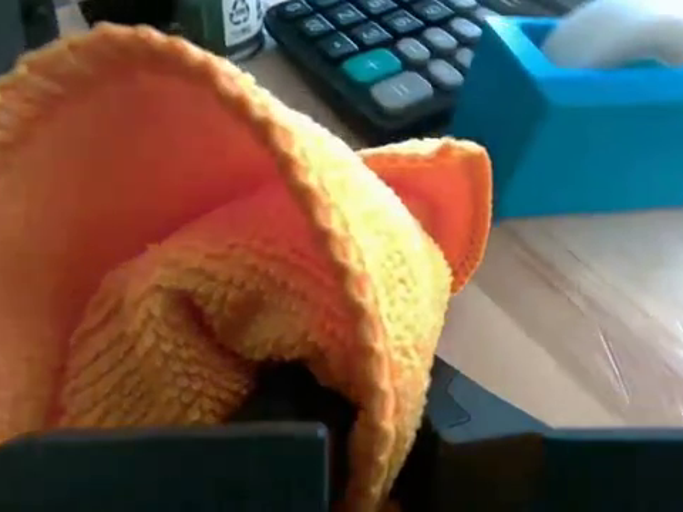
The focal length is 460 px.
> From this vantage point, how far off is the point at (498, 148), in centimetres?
16.1 centimetres
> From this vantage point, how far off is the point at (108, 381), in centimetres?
7.8 centimetres
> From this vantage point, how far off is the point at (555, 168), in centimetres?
15.8 centimetres
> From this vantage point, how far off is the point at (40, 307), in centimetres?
8.6 centimetres
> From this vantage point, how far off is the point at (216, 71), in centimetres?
6.2 centimetres
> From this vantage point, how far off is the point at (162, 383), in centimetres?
7.5 centimetres
